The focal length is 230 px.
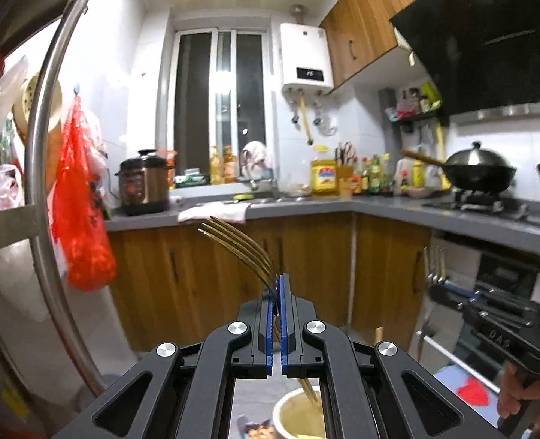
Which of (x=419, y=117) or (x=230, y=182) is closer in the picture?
(x=419, y=117)

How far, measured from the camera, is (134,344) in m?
0.923

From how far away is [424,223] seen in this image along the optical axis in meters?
0.586

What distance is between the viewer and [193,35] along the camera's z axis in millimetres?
1381

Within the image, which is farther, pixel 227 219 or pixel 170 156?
pixel 170 156

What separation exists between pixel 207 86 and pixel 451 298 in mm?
1830

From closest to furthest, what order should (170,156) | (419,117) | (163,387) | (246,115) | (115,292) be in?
(163,387) < (115,292) < (419,117) < (170,156) < (246,115)

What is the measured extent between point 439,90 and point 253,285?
1.311 metres

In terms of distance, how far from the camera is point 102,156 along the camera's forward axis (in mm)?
647

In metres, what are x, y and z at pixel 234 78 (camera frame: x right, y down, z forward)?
(-0.277, -1.084, 1.528)

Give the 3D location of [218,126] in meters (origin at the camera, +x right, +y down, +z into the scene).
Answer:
(-0.379, -0.675, 1.555)

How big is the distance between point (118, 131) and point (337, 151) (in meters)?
1.365

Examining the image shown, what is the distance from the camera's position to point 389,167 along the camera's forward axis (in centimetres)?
129.3

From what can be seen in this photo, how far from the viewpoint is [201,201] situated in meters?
1.386

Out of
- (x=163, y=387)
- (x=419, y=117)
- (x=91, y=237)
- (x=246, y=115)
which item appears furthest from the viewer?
(x=246, y=115)

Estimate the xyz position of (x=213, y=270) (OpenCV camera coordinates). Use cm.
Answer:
(-24.6, 22.0, 95.9)

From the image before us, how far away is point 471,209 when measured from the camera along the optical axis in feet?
1.770

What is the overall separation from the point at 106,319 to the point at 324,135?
5.597ft

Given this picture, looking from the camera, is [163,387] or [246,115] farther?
[246,115]

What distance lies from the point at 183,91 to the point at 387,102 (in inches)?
57.37

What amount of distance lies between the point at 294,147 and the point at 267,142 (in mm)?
234

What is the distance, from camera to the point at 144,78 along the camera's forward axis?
1124 millimetres

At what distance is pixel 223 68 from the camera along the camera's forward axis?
1489mm
